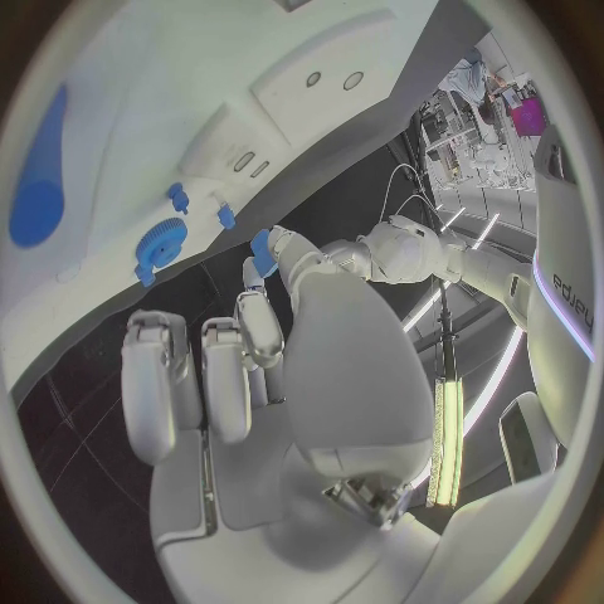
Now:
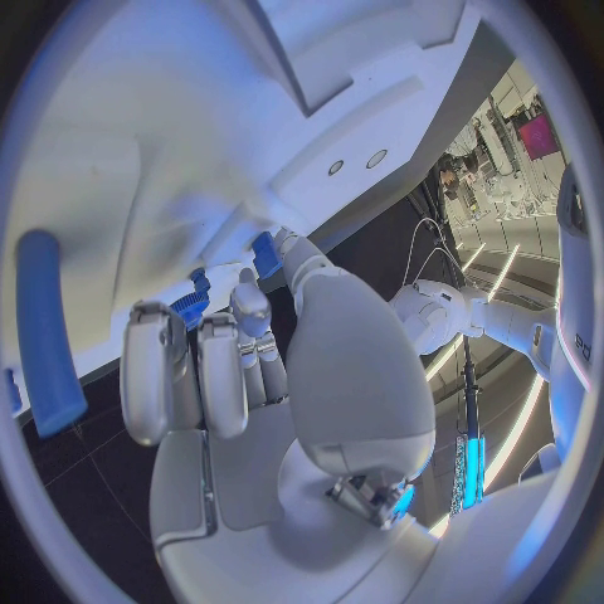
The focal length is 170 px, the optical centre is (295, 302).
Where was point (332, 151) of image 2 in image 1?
[310, 61]
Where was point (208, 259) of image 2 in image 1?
[186, 168]
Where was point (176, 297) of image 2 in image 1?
[154, 221]
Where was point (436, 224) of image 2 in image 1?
[415, 173]
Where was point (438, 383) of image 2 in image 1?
[415, 336]
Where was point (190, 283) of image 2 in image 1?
[168, 202]
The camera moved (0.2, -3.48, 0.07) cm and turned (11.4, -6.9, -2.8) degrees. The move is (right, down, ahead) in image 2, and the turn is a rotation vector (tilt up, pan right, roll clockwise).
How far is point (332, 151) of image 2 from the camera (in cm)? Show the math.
In image 1: (310, 61)
Lens distortion: too large to triangulate
Depth: about 8.5 cm
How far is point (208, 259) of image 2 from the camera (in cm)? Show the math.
In image 1: (186, 168)
Lens distortion: too large to triangulate
Depth: about 11.3 cm
